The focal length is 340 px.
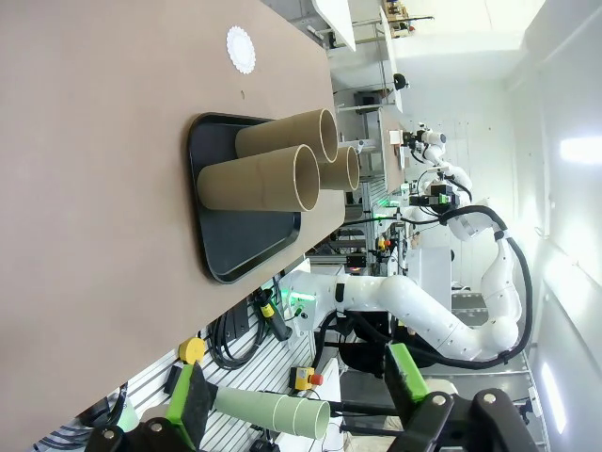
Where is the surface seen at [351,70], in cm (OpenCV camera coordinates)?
(64.9, -198.8, 389.7)

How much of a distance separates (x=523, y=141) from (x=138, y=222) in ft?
17.49

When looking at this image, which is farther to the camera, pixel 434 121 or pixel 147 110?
pixel 434 121

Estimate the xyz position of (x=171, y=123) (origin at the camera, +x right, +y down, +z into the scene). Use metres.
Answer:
(-0.165, -0.137, 0.407)

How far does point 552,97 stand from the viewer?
3.02 meters

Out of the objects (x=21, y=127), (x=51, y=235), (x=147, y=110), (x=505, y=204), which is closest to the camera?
(x=21, y=127)

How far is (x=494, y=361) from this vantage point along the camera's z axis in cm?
79.6

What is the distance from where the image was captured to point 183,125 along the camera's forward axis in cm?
42.8

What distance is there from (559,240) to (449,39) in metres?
2.70

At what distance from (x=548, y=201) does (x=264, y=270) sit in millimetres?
4114

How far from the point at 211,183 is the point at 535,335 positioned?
469.0cm

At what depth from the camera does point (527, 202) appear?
4275mm

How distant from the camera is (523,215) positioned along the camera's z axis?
173.17 inches

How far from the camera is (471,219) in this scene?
3.131 ft

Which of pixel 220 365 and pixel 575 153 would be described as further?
pixel 575 153

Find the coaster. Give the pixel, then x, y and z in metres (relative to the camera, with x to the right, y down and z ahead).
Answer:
(242, 48), at (-0.101, -0.321, 0.540)

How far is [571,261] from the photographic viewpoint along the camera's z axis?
2.76 metres

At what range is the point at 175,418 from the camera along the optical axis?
9.2 centimetres
